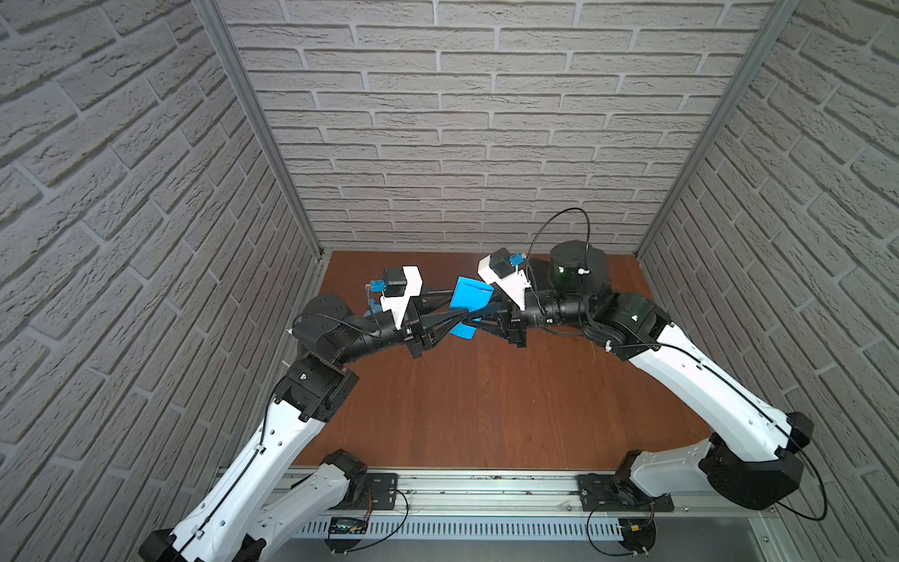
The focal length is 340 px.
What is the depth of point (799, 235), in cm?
67.4
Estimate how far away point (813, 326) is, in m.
0.647
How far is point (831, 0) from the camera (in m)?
0.621
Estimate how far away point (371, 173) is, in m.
1.028
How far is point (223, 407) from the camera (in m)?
0.788
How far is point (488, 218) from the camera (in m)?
1.160
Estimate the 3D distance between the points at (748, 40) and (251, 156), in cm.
122.4
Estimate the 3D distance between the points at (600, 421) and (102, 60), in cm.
117.6
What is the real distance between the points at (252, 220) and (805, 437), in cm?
112.5
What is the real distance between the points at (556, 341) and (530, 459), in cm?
33.6
